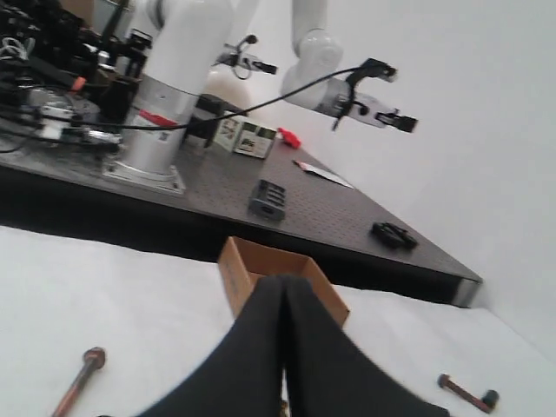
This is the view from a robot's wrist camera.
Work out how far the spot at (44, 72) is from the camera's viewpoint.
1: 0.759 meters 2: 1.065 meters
1: 0.759 meters
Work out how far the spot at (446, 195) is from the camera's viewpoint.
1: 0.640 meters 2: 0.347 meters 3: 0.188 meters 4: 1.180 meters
4: 1.180 meters
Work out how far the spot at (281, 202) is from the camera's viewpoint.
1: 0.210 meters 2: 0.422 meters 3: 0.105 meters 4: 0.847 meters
4: 0.847 meters
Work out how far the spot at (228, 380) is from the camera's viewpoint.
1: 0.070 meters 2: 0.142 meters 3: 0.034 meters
1: 0.070 meters
